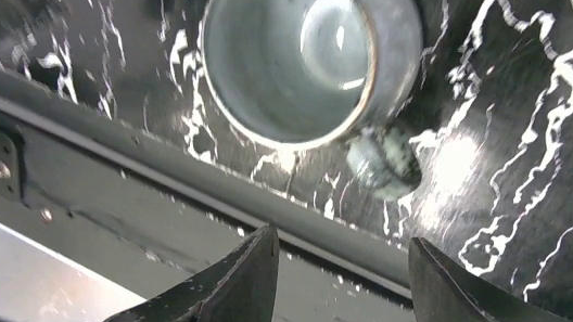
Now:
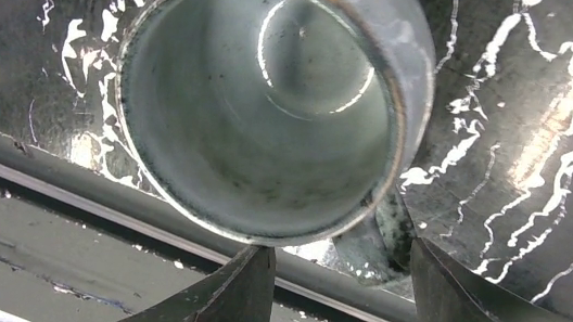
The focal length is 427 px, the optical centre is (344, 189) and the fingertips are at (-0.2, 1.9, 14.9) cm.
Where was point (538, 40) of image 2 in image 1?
[512, 14]
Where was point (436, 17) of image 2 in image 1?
[430, 5]
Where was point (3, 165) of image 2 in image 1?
[122, 154]
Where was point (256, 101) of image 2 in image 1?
[299, 81]
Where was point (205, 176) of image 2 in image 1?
[259, 117]
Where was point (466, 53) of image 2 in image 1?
[456, 31]
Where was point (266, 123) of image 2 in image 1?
[305, 95]
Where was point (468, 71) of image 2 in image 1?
[459, 45]
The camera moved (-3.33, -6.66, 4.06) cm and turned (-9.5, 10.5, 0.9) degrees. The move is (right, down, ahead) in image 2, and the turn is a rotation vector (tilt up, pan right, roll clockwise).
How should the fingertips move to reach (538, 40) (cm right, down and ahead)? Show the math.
Match in image 1: (512, 14)
Lens distortion: small
Corrected for the turn = (512, 14) rotated by (9.5, -10.5, -0.9) degrees = (434, -65)
Shift in y = -65 - 40 = -105 px
Pixels from centre = -65 - 189 = -254 px
Depth = (focal length · move down - pixels from centre · move ahead) / shift = (427 · (-6.66) - (-254) · 4.06) / (-105) = (-2843.82 - (-1031.24)) / (-105) = -1812.58 / (-105) = 17.3 cm
Right of the camera = (x - centre x) · depth / focal length = (538 - 344) · 17.3 / 427 = 7.9 cm
Down from the camera = (y - centre y) · depth / focal length = (40 - 189) · 17.3 / 427 = -6.0 cm
From the fingertips = (right, down, depth) - fingertips = (7.9, -6.0, 17.3) - (-0.2, 1.9, 14.9) = (8.1, -7.9, 2.4) cm
If I closed now, would that point be between the fingertips? no
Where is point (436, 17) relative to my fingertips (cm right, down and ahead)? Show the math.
Match in image 1: (430, 5)
Lens distortion: small
Corrected for the turn = (430, 5) rotated by (9.5, -10.5, -0.9) degrees = (351, -82)
Shift in y = -82 - 17 = -99 px
Pixels from centre = -82 - 189 = -271 px
Depth = (focal length · move down - pixels from centre · move ahead) / shift = (427 · (-6.66) - (-271) · 4.06) / (-99) = (-2843.82 - (-1100.26)) / (-99) = -1743.56 / (-99) = 17.6 cm
Right of the camera ≈ 3.9 cm
Down from the camera ≈ -7.2 cm
From the fingertips = (right, down, depth) - fingertips = (3.9, -7.2, 17.6) - (-0.2, 1.9, 14.9) = (4.1, -9.1, 2.7) cm
If I closed now, would that point be between the fingertips? no
